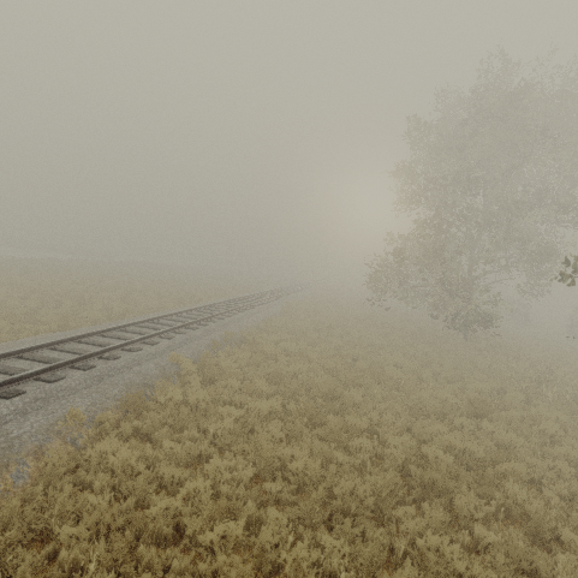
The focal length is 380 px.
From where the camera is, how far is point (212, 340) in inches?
582

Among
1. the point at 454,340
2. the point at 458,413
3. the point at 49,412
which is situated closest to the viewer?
the point at 49,412

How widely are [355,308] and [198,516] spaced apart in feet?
94.0

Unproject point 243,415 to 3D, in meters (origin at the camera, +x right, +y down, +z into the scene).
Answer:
(-1.12, 3.21, 10.10)

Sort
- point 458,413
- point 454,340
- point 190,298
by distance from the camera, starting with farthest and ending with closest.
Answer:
point 190,298 > point 454,340 > point 458,413

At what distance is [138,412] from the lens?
9.57m

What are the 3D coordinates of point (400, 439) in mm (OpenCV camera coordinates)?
(2620, 3472, 8906)

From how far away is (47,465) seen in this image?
6688mm

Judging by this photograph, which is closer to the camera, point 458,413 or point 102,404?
point 102,404

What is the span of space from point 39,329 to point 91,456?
31.5 ft

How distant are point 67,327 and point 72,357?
5.51 metres

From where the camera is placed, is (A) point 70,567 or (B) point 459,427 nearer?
(A) point 70,567

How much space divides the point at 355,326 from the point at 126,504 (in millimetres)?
20499

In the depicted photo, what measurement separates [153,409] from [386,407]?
6.38m

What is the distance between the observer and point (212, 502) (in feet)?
19.9

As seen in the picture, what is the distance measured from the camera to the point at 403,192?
22599 millimetres

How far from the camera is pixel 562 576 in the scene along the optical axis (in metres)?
5.36

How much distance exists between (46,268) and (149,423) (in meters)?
32.5

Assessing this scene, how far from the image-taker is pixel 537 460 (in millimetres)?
8715

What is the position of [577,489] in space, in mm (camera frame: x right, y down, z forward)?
(6016, 4173, 7754)

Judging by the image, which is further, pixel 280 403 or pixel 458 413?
pixel 458 413

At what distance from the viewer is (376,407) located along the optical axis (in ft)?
38.2

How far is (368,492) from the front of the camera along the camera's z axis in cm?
651
